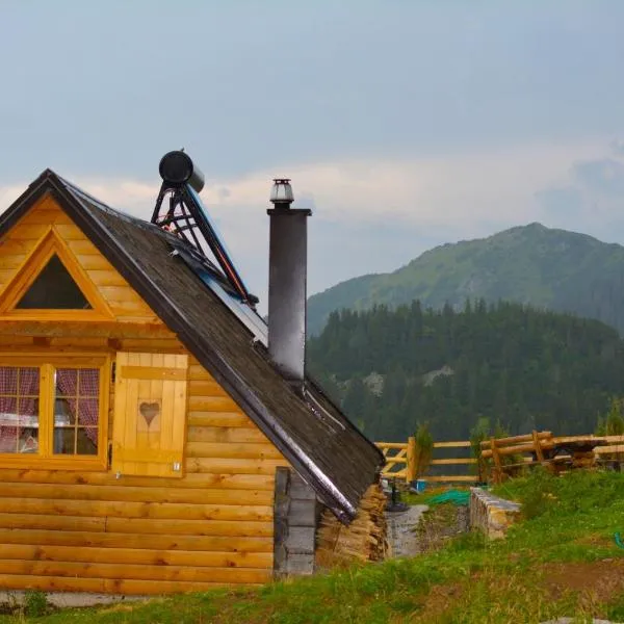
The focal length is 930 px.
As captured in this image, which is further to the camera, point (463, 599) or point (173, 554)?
point (173, 554)

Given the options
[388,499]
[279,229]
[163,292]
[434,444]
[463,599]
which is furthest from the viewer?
[434,444]

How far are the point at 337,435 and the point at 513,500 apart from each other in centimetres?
466

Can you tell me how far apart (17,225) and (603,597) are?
8560mm

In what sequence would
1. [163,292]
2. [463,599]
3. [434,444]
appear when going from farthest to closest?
[434,444], [163,292], [463,599]

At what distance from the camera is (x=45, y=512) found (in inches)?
493

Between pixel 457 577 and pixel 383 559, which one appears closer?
pixel 457 577

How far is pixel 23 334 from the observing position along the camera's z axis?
12.6m

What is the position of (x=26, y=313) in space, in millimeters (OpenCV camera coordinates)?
(-3792, 21, 12352)

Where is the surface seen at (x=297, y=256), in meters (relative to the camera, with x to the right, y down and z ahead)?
(-0.22, -0.87, 14.51)

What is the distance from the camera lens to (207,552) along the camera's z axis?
1211 centimetres

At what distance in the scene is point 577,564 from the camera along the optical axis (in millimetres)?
9930

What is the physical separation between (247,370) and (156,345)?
1.27 m

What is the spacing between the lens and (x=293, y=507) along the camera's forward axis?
39.1ft

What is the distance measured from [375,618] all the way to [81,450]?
217 inches

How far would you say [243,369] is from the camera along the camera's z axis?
12508 millimetres

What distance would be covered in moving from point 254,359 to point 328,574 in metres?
3.83

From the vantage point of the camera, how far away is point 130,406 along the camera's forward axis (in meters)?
12.3

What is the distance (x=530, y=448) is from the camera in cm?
2248

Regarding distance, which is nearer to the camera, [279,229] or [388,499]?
[279,229]

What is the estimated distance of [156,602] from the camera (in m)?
10.7

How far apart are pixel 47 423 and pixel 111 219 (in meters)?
3.39

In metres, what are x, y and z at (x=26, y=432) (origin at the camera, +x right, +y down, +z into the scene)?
(-3.89, 1.64, 12.69)
